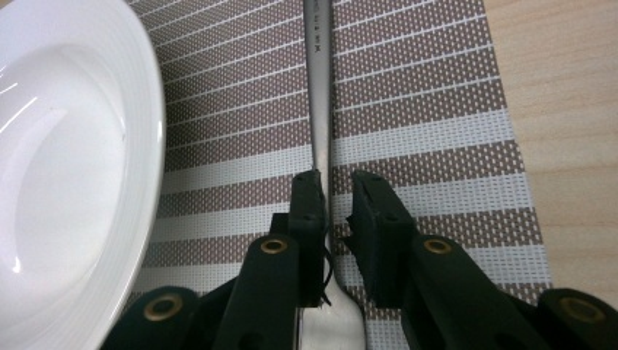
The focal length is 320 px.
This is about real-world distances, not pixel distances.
**Question:** Can you estimate how far the spot at pixel (468,333) is from the spot at pixel (346,283)? Answer in a sentence.
**Answer:** The spot at pixel (346,283) and the spot at pixel (468,333) are 7.0 cm apart.

**Question:** Report the depth difference of the spot at pixel (346,283) with respect to the spot at pixel (468,333). Answer in a sentence.
**Answer:** The front-to-back separation from the spot at pixel (468,333) back to the spot at pixel (346,283) is 6.8 cm.

**Question:** In three-dimensional space, how far apart are the spot at pixel (124,105) and the spot at pixel (570,92)? Answer in a sentence.
**Answer:** The spot at pixel (570,92) lies at a distance from the spot at pixel (124,105) of about 16.8 cm.

**Question:** the depth at the spot at pixel (128,117)? Answer in a sentence.
**Answer:** Looking through the camera, the spot at pixel (128,117) is about 13.2 cm away.

**Question:** Could you work out the distance between the spot at pixel (152,139) and the spot at pixel (341,105)? Answer in a sentence.
**Answer:** The spot at pixel (152,139) and the spot at pixel (341,105) are 7.4 cm apart.

**Question:** How far into the scene is the spot at pixel (124,105), counting from the camera? Answer in a sentence.
**Answer:** The spot at pixel (124,105) lies at roughly 13.6 cm from the camera.

**Question:** How far away does the spot at pixel (152,139) sit from the point where this was shot? Answer in a sentence.
**Answer:** Along the camera's viewing axis, the spot at pixel (152,139) is 11.7 cm out.

